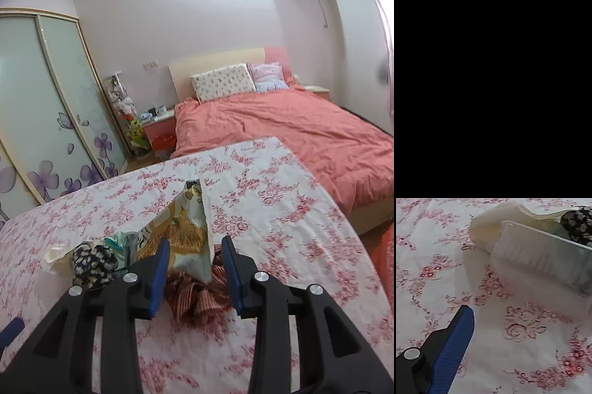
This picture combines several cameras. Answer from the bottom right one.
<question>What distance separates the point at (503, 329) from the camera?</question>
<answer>Roughly 19.5 cm.</answer>
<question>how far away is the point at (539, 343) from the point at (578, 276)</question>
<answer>Roughly 6.8 cm.</answer>
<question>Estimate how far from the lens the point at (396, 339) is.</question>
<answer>Roughly 19.6 cm.</answer>
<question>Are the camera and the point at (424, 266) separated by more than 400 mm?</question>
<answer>Nope.</answer>
